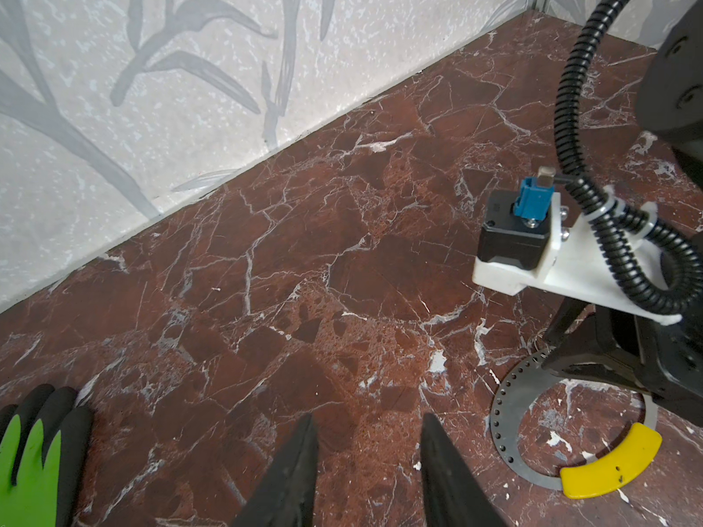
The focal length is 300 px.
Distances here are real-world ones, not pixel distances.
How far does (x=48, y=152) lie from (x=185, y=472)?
14.40 inches

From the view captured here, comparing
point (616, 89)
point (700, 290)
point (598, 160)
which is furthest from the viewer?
point (616, 89)

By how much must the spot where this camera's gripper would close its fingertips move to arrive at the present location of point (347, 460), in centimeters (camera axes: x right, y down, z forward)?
(-0.7, 9.9, 14.8)

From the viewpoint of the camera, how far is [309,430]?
3.49 inches

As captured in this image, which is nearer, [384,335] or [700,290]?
[700,290]

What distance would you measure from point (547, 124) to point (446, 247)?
0.24 metres

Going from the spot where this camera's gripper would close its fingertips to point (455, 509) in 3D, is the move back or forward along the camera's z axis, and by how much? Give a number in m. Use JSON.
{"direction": "back", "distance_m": 0.035}

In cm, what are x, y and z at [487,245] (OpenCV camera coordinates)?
(7.1, -0.9, 15.0)

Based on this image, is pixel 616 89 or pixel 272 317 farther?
pixel 616 89

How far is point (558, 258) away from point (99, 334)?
1.478ft

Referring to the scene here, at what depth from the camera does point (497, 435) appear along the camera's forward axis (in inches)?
9.04

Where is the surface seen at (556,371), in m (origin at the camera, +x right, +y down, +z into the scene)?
(0.150, 0.074, 0.208)

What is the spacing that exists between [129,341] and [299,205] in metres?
0.24

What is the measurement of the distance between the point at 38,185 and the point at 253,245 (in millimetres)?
259

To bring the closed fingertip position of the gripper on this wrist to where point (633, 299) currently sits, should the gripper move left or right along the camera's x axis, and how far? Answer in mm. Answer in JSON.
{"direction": "right", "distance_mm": 117}

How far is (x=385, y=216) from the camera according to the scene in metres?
0.36

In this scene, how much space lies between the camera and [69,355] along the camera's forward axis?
0.35 meters

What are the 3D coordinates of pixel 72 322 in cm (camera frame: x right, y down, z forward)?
(-33.0, 6.5, 37.0)

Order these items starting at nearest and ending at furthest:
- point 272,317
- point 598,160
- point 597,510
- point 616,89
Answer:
point 597,510 → point 272,317 → point 598,160 → point 616,89

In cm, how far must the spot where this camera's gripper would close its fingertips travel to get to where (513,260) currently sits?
11.0

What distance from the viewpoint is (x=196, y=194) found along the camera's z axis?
45.2cm

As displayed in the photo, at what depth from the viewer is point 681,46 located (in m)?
0.10

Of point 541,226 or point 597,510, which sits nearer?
point 541,226

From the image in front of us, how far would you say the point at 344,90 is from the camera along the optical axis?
50.0 cm

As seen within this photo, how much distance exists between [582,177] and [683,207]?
30.8cm

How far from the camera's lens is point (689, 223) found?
28.2cm

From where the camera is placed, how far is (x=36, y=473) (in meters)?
0.27
